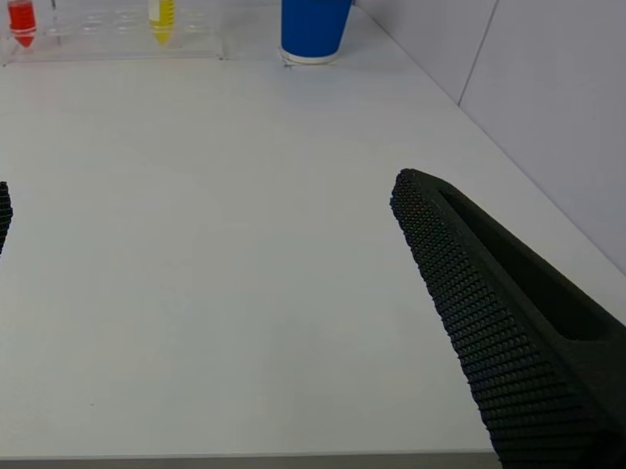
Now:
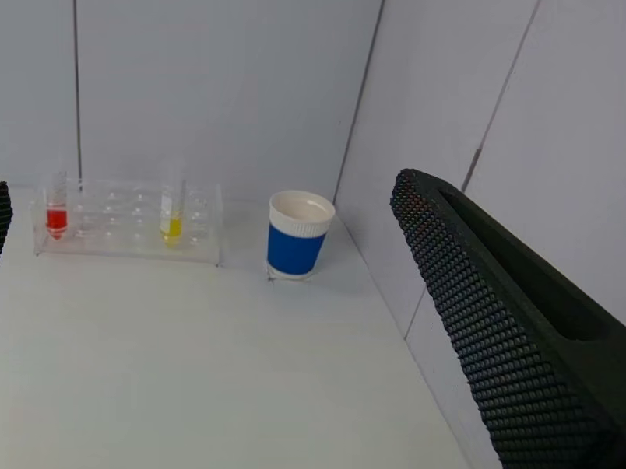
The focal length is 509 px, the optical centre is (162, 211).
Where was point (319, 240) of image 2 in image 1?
[346, 2]
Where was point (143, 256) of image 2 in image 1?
[131, 56]
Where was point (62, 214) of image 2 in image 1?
[28, 9]
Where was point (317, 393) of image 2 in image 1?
[357, 159]
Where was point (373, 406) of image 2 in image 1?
[429, 165]
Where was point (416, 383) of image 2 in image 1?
[480, 142]
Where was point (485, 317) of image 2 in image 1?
on the gripper
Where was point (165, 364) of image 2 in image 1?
[165, 145]
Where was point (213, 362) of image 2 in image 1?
[225, 139]
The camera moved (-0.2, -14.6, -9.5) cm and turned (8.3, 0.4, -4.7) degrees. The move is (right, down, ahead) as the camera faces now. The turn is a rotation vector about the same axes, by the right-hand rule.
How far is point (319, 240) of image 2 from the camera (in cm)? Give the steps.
Match in image 1: (346, 2)
Lens distortion: small
Corrected for the turn = (346, 2) rotated by (-8.3, -0.4, 4.7) degrees = (347, 99)
Parallax in y = 99 - 240 = -141 px
Pixels from centre = 99 - 211 = -112 px
Depth = (focal length × move down - pixels from centre × move ahead) / parallax = (509 × (-14.6) - (-112) × (-9.5)) / (-141) = (-7431.4 - 1064) / (-141) = -8495.4 / (-141) = 60.3 cm
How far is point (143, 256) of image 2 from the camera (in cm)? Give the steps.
Match in image 1: (131, 56)
Lens distortion: small
Corrected for the turn = (131, 56) rotated by (-8.3, -0.4, 4.7) degrees = (138, 132)
Parallax in y = 132 - 256 = -124 px
Pixels from centre = 132 - 211 = -79 px
Depth = (focal length × move down - pixels from centre × move ahead) / parallax = (509 × (-14.6) - (-79) × (-9.5)) / (-124) = (-7431.4 - 750.5) / (-124) = -8181.9 / (-124) = 66.0 cm
